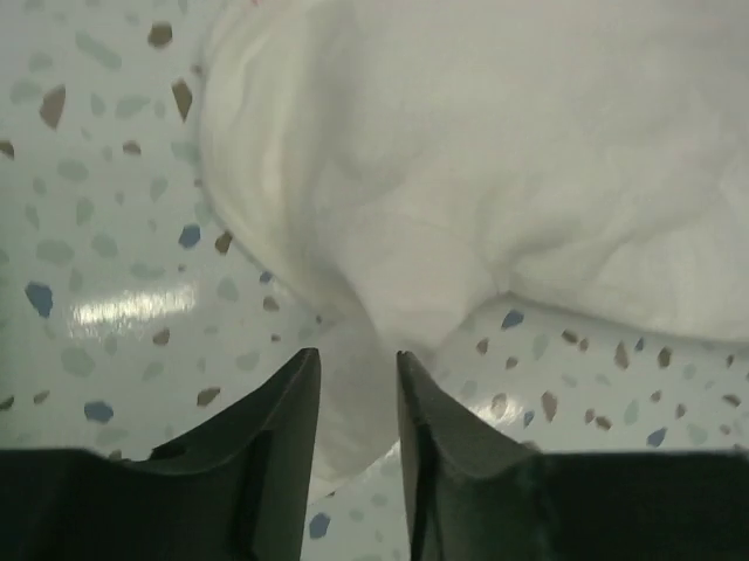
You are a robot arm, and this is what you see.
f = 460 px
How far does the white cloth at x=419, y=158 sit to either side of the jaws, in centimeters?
Right by 3.3 centimeters.
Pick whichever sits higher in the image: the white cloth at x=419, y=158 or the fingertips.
The white cloth at x=419, y=158.
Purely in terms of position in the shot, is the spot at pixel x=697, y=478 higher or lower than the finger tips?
Lower.
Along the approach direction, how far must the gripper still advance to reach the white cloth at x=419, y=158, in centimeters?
16.5 centimeters.
